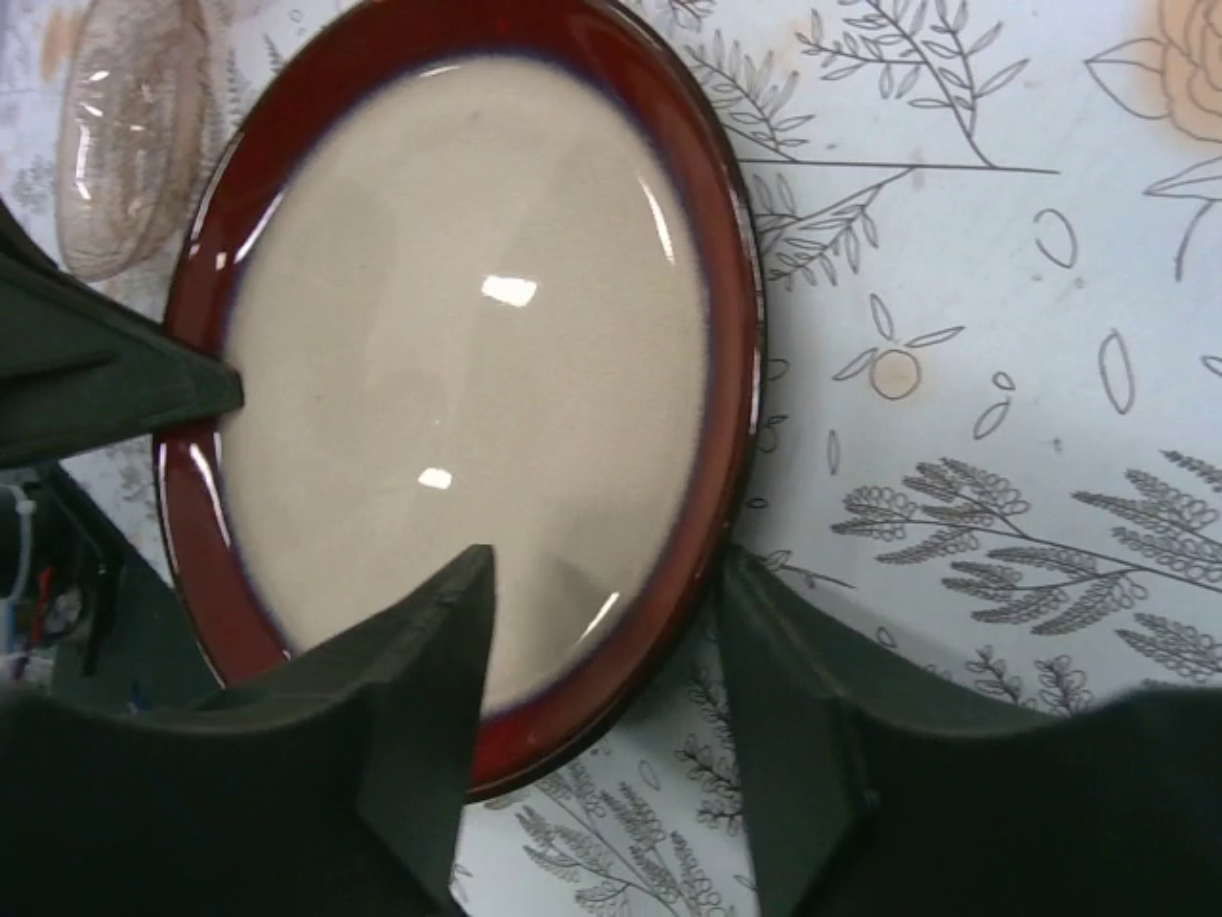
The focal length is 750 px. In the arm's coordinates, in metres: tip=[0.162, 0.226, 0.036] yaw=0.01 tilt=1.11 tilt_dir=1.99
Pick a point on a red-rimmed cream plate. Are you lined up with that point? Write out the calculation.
Red-rimmed cream plate: pixel (468, 262)
Spot straight below the gripper: (632, 562)
Error right in the image ≈ -0.046 m
Error up in the image ≈ 0.072 m
Image right, in the arm's axes = (cos(yaw), sin(yaw)) = (cos(0.01), sin(0.01)) = (1.000, 0.010)
Image up, in the arm's axes = (-sin(yaw), cos(yaw)) = (-0.010, 1.000)
Move = error right × image right + error up × image up = -0.046 × (1.000, 0.010) + 0.072 × (-0.010, 1.000) = (-0.047, 0.072) m
Goal = tip + move = (0.162, 0.226) + (-0.047, 0.072) = (0.115, 0.298) m
Length of the move = √((-0.047)² + 0.072²) = 0.086 m
Lined up (within 0.02 m)? 0.086 ≥ 0.02, so no
